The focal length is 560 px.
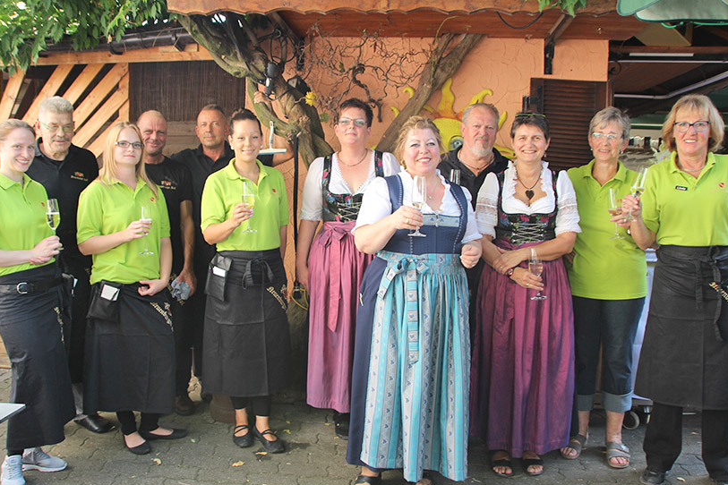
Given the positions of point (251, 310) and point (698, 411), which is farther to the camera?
point (698, 411)

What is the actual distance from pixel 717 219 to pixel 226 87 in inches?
159

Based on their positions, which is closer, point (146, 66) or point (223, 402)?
point (223, 402)

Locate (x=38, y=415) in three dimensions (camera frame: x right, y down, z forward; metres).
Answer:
(-1.79, 0.95, 3.09)

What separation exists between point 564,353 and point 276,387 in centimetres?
177

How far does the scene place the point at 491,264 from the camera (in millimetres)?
3310

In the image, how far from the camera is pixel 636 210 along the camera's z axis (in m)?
3.06

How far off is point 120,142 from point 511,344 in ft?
8.52

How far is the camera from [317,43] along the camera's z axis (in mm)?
4776

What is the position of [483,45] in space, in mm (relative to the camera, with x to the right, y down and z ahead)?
(1002, -1662, 4707)

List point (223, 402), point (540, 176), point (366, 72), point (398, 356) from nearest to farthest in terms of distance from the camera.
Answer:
point (398, 356) < point (540, 176) < point (223, 402) < point (366, 72)

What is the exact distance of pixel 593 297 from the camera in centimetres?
350

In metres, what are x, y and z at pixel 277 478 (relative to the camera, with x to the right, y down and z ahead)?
(-0.51, 1.37, 3.29)

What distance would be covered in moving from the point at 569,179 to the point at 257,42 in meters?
2.64

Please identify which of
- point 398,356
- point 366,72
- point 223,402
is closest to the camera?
point 398,356

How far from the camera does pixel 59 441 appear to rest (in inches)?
123

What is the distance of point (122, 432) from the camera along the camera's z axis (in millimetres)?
3686

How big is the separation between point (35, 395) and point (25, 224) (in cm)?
94

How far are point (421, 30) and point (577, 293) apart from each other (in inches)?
97.0

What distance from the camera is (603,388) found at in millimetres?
3662

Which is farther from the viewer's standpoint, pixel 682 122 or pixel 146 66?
pixel 146 66

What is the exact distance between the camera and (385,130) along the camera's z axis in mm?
4849

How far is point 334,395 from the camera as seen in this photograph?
11.8 feet
